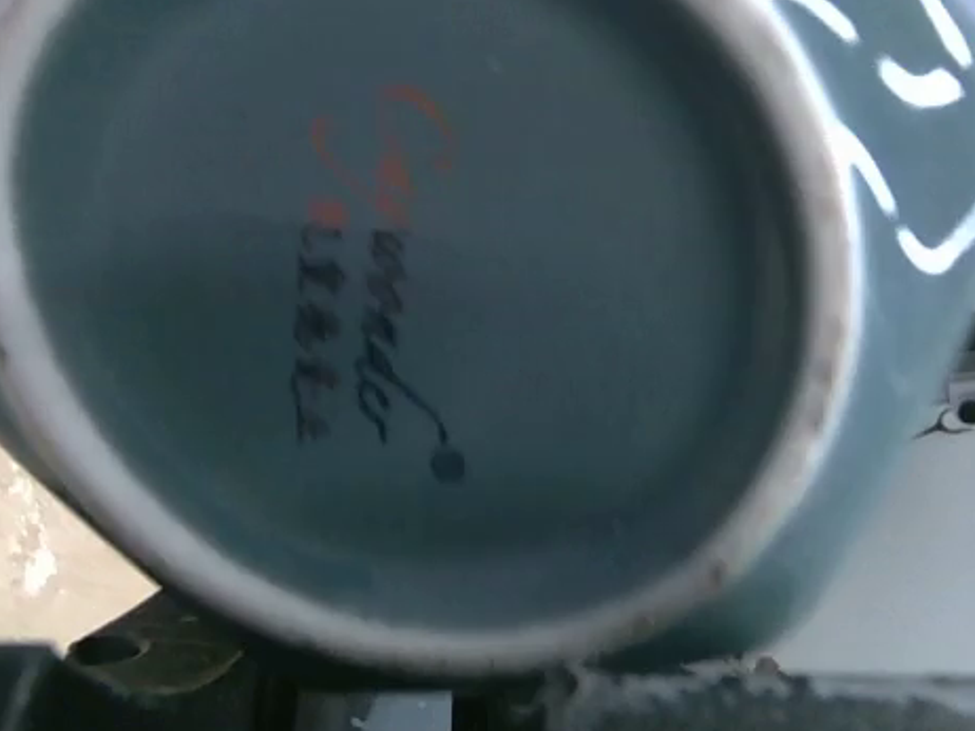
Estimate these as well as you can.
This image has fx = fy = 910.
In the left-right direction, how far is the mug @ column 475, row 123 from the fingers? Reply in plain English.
1.0 cm to the right, approximately.
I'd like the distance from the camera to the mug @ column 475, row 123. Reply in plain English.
Maybe 5.7 cm.
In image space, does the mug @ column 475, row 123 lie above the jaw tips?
Yes.
